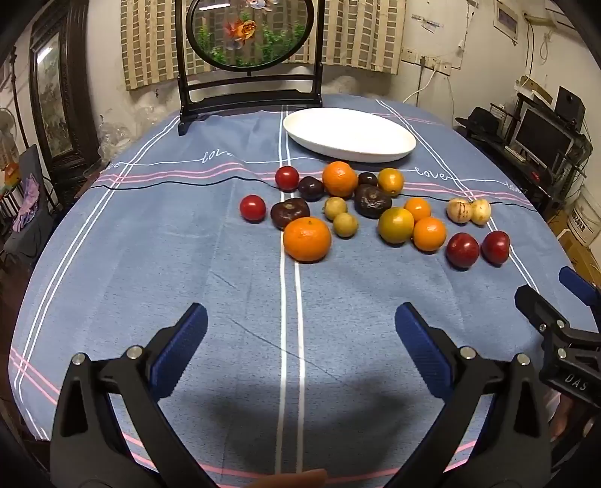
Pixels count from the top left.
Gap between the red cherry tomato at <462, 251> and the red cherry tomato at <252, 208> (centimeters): 20.3 centimeters
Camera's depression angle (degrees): 49 degrees
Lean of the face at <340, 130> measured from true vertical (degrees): 85 degrees
